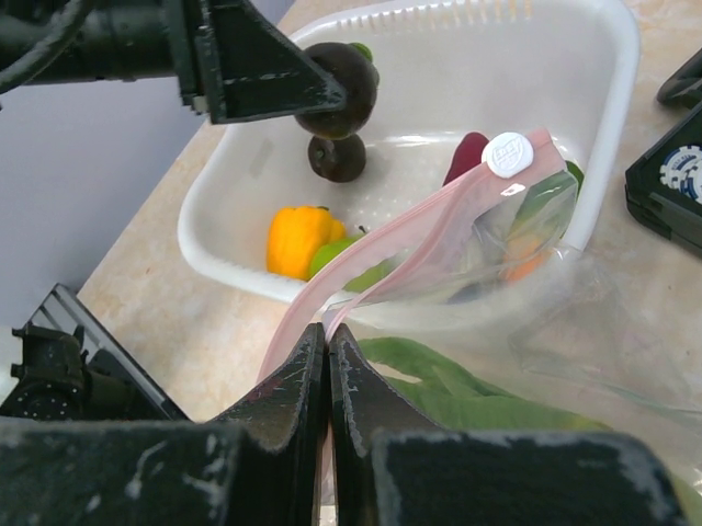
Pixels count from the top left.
Looking at this photo, what's the depth of the spot at pixel x=105, y=334 (m)? 0.636
distance camera the spot at pixel x=533, y=24
Answer in m. 0.369
Where along the depth axis is the spot at pixel x=645, y=126, counting from the camera (m)? 0.427
For this image, determine the depth of the spot at pixel x=225, y=393. Answer in m. 0.503
What's the distance from my viewpoint to the spot at pixel x=106, y=292 (m)? 0.684
What's the z-distance of the spot at pixel x=149, y=106 from the camera (m)? 0.759
What is the depth value of the spot at pixel x=627, y=55 (m)? 0.296
The spot at pixel x=225, y=393 from the spot at pixel x=106, y=292, distance (m)? 0.303
